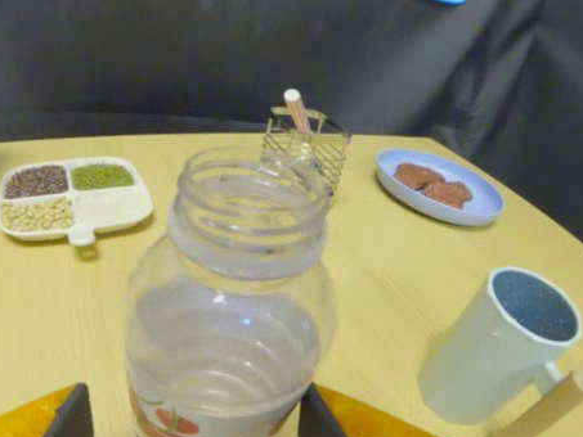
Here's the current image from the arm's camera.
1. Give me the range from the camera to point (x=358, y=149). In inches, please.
About 27.1 in.
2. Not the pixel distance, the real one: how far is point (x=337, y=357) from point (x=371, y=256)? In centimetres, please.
About 15.2 cm.
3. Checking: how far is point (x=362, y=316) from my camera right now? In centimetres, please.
About 33.4 cm.
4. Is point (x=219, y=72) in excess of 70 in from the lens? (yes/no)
No.
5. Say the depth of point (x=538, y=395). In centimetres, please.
About 28.4 cm.
